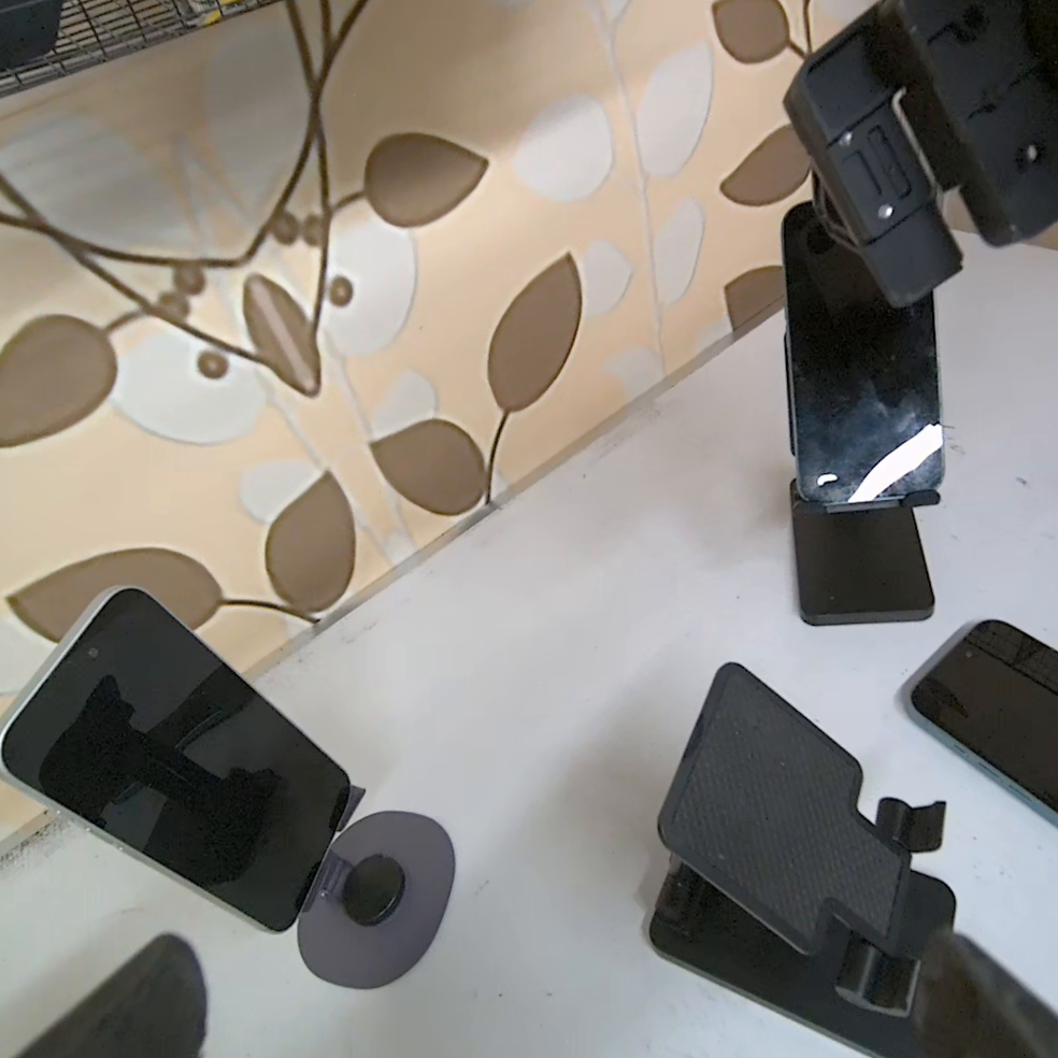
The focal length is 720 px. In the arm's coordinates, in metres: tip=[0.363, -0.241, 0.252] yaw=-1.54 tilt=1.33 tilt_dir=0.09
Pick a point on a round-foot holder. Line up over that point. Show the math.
Round-foot holder: at (383, 886)
Where the gripper would land: below the picture
Error right in the picture ≈ -0.149 m
Error up in the picture ≈ 0.140 m
Picture right, in the arm's axes = (cos(yaw), sin(yaw)) = (cos(-1.54), sin(-1.54)) = (0.031, -1.000)
Picture up, in the arm's axes = (-sin(yaw), cos(yaw)) = (1.000, 0.031)
Move = error right × picture right + error up × picture up = -0.149 × (0.031, -1.000) + 0.140 × (1.000, 0.031) = (0.135, 0.153) m
Goal = tip + move = (0.363, -0.241) + (0.135, 0.153) = (0.498, -0.088) m
Distance to move = √(0.135² + 0.153²) = 0.204 m
Lined up to begin with (within 0.02 m)? 0.204 ≥ 0.02, so no
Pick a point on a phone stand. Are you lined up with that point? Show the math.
Phone stand: at (798, 913)
Where the gripper would land: below the picture
Error right in the picture ≈ 0.044 m
Error up in the picture ≈ 0.069 m
Picture right, in the arm's axes = (cos(yaw), sin(yaw)) = (cos(-1.54), sin(-1.54)) = (0.031, -1.000)
Picture up, in the arm's axes = (-sin(yaw), cos(yaw)) = (1.000, 0.031)
Move = error right × picture right + error up × picture up = 0.044 × (0.031, -1.000) + 0.069 × (1.000, 0.031) = (0.070, -0.042) m
Goal = tip + move = (0.363, -0.241) + (0.070, -0.042) = (0.433, -0.283) m
Distance to move = √(0.070² + (-0.042)²) = 0.082 m
Lined up (within 0.02 m)? 0.082 ≥ 0.02, so no
